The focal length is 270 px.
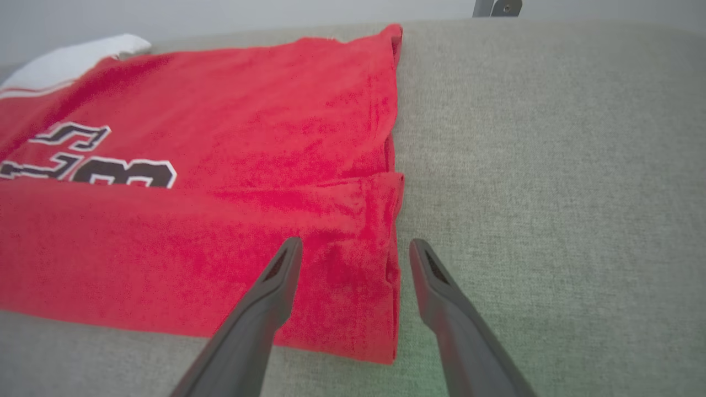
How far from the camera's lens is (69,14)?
45.1 centimetres

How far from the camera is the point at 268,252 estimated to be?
14.1cm

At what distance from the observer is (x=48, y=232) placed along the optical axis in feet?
0.511

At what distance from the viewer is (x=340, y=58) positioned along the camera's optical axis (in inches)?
8.51

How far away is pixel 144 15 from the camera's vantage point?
17.79 inches

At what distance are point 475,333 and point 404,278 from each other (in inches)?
2.93

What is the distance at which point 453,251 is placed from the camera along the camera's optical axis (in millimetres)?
147

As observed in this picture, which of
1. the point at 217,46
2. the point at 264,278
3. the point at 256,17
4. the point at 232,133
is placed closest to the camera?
the point at 264,278

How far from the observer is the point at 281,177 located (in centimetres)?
17.2

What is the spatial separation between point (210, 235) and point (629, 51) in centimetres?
35.4

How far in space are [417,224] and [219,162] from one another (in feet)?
0.444

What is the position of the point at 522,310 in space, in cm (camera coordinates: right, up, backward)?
(8.4, -5.5, -13.2)

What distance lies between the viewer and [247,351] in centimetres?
6.4

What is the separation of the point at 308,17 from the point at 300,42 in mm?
267

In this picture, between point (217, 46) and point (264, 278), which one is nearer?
point (264, 278)

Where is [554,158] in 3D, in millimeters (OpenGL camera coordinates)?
(126, 25, -167)

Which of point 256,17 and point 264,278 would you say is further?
point 256,17
